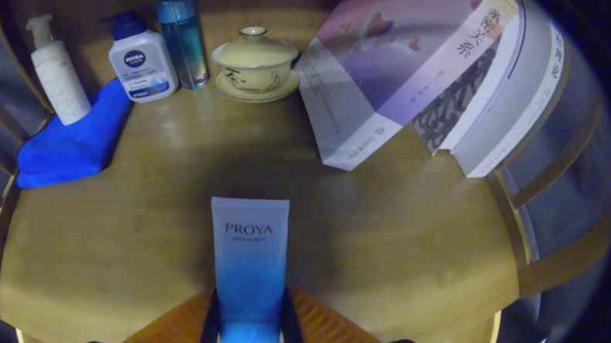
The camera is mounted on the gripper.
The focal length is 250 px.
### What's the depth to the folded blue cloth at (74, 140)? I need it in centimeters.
16.5 cm.

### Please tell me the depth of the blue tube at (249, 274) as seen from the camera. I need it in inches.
4.3 in.

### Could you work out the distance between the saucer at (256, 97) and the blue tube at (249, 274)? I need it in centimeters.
18.9 cm.

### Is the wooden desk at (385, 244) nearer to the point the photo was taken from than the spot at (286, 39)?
Yes.

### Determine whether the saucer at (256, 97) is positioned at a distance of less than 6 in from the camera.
No.

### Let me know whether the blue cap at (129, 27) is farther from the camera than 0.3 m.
No.

